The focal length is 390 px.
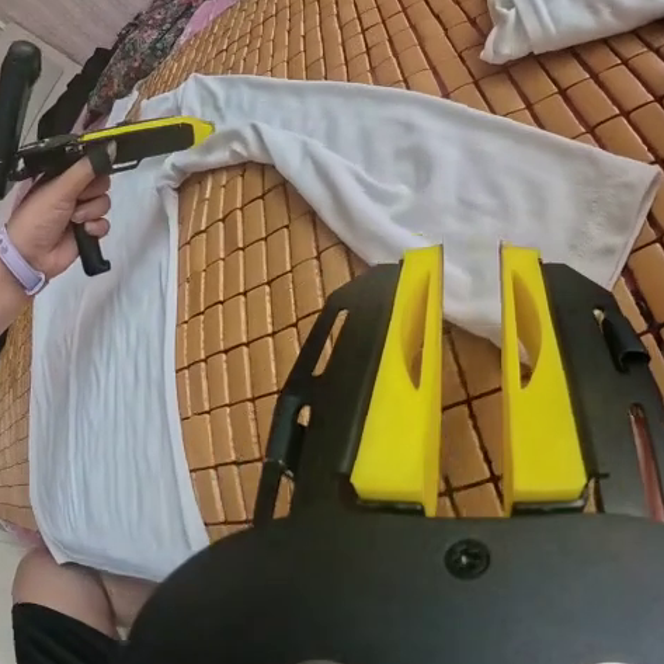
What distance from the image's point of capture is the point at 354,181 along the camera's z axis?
0.798 feet

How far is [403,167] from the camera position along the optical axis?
22.9 centimetres

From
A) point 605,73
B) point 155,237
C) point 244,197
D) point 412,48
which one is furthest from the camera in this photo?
point 155,237

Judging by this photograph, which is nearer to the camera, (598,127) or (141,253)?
(598,127)

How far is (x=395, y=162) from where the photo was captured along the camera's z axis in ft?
0.769

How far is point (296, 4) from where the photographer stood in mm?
415

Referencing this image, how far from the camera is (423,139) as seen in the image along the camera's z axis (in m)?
0.224

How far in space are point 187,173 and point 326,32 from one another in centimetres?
20.6

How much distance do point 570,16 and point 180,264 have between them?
366 millimetres

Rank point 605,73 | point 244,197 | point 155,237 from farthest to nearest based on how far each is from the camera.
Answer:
1. point 155,237
2. point 244,197
3. point 605,73

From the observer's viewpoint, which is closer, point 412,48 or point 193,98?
point 412,48

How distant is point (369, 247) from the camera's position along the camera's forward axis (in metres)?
0.226

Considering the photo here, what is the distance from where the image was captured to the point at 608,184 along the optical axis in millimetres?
150

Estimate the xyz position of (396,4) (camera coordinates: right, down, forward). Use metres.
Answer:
(0.039, -0.308, 0.291)

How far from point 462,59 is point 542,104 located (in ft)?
0.272

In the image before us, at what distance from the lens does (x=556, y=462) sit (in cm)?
5.8

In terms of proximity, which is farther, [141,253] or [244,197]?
[141,253]

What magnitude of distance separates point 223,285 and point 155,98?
1.419 feet

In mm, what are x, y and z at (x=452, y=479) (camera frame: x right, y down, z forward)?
(52, 71, 177)

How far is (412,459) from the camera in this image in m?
0.068

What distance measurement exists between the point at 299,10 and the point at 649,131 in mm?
458

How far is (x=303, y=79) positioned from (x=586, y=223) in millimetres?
303

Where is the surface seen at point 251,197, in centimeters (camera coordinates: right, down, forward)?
(-7.0, -10.6, 31.6)
